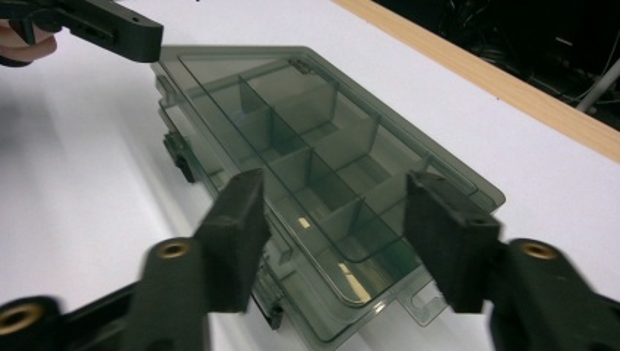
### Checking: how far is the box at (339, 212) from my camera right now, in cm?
Approximately 17.4 centimetres

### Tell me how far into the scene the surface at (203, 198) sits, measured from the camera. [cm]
Approximately 22.3 centimetres

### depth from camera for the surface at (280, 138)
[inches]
Approximately 9.3 inches

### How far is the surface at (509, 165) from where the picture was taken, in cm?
Approximately 26.5 centimetres

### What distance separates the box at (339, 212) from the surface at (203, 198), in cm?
Approximately 10.3 centimetres

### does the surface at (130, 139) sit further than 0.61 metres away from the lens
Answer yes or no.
No

